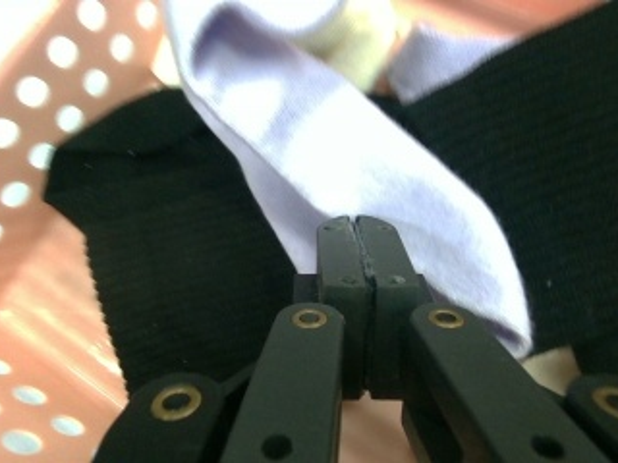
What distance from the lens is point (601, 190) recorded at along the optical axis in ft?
0.412

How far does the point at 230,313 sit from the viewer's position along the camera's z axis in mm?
126

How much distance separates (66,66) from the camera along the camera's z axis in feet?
0.428

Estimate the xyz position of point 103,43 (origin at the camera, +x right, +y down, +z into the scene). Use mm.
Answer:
(-66, -61, 137)

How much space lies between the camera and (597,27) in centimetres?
13.0

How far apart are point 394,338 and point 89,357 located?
0.116 meters

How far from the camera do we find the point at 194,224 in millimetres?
143

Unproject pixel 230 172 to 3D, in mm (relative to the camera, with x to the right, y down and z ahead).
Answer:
(-26, -20, 142)

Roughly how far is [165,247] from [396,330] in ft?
0.310

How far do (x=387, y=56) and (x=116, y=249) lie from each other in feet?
0.362

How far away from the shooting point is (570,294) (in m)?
0.109

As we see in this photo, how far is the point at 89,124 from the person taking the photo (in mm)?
144

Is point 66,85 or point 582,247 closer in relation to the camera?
point 582,247

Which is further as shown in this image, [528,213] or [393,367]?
[528,213]

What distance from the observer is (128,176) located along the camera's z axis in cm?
14.6

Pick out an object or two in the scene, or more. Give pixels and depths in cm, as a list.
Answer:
- lavender sock (346, 145): 12.0 cm
- cream sock (350, 29): 12.3 cm

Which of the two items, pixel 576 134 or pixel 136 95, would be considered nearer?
pixel 576 134

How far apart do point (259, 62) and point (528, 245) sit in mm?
95
